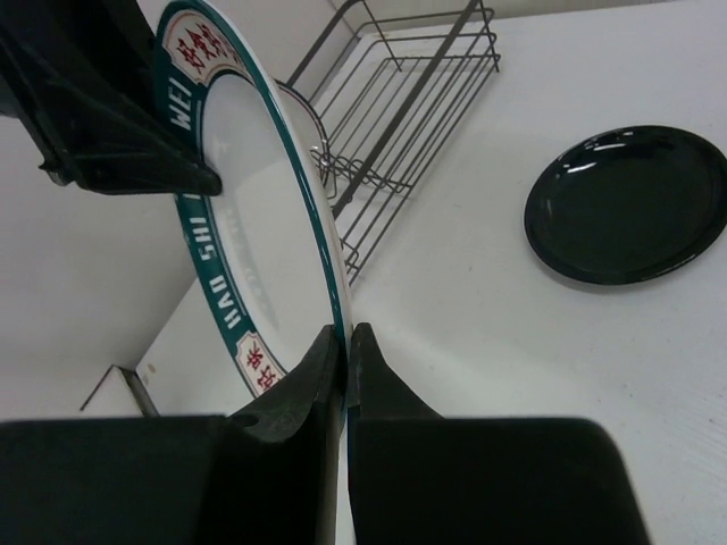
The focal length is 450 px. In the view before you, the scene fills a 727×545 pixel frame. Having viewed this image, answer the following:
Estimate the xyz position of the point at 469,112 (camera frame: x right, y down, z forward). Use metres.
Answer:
(0.124, -0.194, 0.532)

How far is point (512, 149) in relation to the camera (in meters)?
0.470

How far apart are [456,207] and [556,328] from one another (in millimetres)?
176

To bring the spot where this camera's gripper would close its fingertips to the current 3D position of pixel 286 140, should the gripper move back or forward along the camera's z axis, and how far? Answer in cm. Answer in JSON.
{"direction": "back", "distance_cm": 2.6}

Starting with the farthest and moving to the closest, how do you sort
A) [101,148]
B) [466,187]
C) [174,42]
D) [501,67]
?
[501,67] > [466,187] > [101,148] > [174,42]

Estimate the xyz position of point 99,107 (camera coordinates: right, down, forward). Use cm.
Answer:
(-13.4, -8.5, 22.3)

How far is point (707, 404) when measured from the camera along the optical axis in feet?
0.921

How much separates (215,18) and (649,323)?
0.331 metres

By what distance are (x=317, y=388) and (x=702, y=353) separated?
31.1cm

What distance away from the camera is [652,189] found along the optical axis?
1.174ft

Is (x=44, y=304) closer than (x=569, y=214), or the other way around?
(x=569, y=214)

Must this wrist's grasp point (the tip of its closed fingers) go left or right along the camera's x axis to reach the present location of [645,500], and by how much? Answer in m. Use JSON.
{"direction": "right", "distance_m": 0.180}

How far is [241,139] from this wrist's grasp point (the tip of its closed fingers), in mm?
120

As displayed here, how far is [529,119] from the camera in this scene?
0.473 m

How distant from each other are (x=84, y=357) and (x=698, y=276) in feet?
2.669

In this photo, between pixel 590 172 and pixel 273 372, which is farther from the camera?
pixel 590 172

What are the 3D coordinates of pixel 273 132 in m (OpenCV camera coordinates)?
(-0.040, -0.062, 0.195)

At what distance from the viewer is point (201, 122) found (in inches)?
8.91

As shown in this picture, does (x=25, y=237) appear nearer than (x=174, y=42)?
No

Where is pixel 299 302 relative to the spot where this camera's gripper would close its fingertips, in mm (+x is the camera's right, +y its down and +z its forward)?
(-28, -6, 79)

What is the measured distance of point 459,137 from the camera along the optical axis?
0.523 m

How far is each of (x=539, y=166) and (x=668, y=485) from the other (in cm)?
29.0

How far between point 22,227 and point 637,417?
29.32 inches

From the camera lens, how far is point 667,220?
0.340 m

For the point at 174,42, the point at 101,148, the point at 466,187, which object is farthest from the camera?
the point at 466,187

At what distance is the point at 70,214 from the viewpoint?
0.641 meters

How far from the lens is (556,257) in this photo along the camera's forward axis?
369 mm
